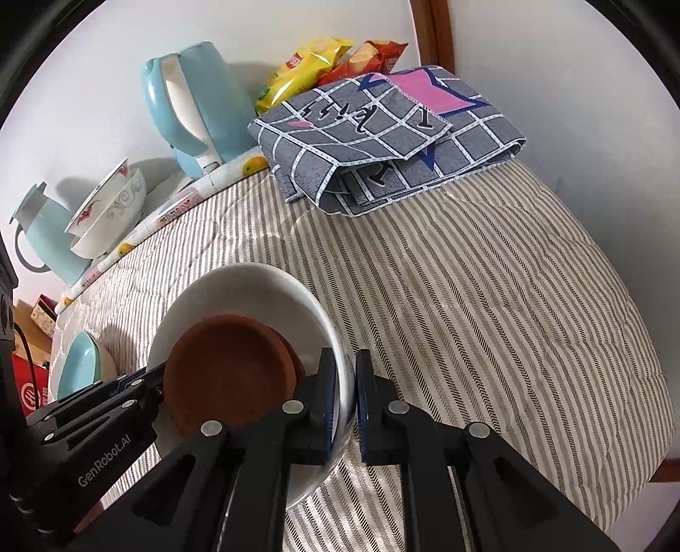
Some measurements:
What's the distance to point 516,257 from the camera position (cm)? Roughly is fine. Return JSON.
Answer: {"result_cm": 18}
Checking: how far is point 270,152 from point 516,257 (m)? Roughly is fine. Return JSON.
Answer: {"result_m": 0.24}
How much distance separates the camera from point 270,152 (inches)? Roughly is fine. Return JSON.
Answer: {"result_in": 9}
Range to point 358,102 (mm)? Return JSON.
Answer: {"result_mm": 237}
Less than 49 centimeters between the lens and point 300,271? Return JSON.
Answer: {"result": true}
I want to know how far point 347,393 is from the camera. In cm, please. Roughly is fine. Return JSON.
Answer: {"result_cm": 9}
